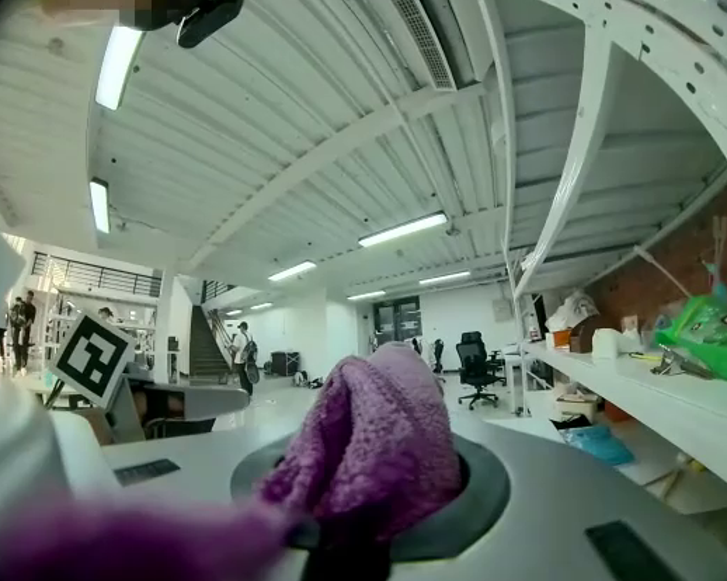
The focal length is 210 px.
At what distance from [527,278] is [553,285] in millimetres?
577

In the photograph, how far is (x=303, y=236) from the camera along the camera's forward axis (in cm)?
347.2

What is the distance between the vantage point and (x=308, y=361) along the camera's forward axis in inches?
203.56

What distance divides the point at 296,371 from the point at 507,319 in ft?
18.946

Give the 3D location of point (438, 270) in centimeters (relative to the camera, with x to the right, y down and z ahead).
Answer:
(187.4, -51.9, 508.6)

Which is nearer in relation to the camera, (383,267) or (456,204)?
(456,204)

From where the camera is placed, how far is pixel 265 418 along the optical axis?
289.7cm

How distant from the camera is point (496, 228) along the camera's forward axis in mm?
3304

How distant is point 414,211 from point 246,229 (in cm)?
259.4

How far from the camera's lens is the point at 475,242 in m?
3.875

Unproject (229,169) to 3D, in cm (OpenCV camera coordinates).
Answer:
(-143.1, -129.6, 189.7)

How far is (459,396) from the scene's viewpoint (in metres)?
3.354

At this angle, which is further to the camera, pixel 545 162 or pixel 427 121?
pixel 427 121

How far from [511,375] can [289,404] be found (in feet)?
12.602

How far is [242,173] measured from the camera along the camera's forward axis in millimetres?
1983

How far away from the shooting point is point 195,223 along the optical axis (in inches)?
107.07

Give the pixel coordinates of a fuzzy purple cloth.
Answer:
(376, 446)

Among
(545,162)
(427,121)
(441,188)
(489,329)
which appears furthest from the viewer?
(489,329)
